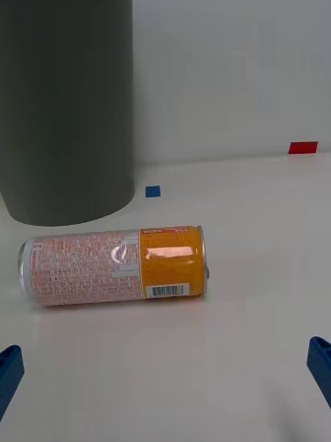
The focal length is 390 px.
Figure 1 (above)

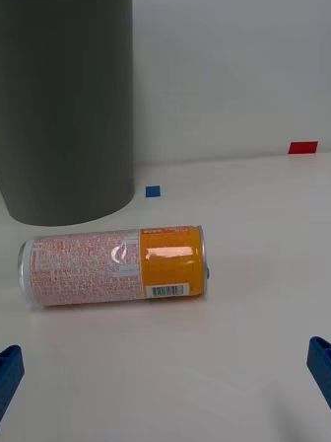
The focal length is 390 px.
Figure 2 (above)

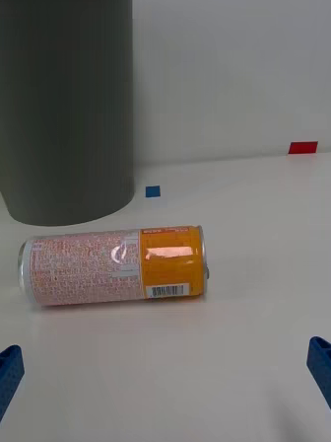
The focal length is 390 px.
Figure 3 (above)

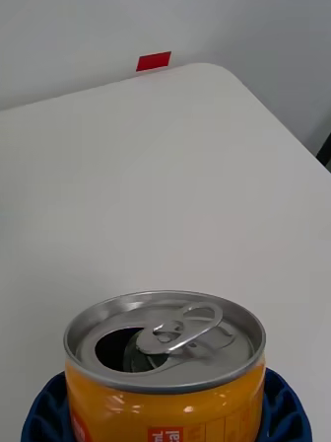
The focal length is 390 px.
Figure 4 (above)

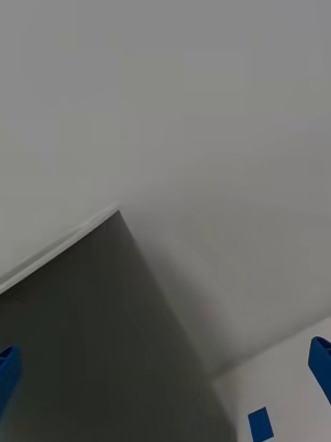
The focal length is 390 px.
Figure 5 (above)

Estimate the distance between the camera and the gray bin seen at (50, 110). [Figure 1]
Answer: It's 36.3 centimetres away.
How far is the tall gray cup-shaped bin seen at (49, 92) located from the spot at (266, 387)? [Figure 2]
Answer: Close to 30.0 centimetres.
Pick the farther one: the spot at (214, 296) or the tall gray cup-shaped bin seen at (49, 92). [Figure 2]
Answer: The tall gray cup-shaped bin seen at (49, 92) is deeper.
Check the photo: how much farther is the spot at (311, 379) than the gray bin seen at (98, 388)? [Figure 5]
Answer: It's 10.9 centimetres deeper.
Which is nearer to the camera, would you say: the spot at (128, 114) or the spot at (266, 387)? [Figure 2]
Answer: I'd say the spot at (266, 387).
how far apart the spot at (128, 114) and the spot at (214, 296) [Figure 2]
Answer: Somewhere around 23.5 centimetres.
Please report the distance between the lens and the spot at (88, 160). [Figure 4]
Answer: It's about 37.6 centimetres away.
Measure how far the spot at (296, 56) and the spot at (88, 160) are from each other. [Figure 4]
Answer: That's roughly 40.1 centimetres.
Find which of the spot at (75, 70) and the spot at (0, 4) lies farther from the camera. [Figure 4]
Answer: The spot at (75, 70) is further away.
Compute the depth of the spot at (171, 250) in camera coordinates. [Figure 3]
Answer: It's about 27.3 centimetres away.
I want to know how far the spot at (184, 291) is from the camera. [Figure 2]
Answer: It's 27.7 centimetres away.
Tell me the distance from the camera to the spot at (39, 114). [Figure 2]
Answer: Looks like 36.3 centimetres.
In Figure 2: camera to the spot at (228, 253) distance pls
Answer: Roughly 35.4 centimetres from the viewpoint.
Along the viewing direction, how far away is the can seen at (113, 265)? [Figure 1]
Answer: About 26.9 centimetres from the camera.
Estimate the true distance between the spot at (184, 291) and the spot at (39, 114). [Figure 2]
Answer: About 21.6 centimetres, straight-line.
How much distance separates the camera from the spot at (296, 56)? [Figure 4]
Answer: Roughly 59.7 centimetres.
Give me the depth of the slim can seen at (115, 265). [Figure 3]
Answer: Roughly 26.9 centimetres from the viewpoint.
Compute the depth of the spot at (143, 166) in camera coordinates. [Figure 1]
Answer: Estimated at 59.9 centimetres.
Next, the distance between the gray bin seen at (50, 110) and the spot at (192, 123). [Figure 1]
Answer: The distance is about 26.6 centimetres.
